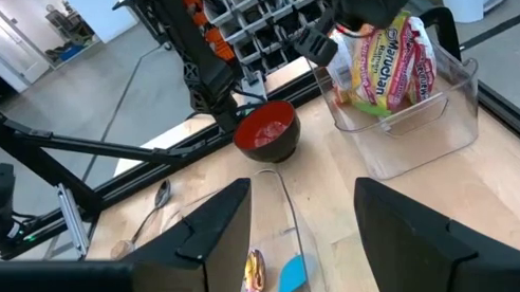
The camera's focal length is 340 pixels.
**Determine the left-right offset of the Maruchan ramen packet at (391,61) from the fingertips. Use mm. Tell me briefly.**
155 mm to the right, approximately.

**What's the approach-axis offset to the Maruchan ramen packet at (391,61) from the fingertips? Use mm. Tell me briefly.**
Roughly 372 mm ahead of the tips.

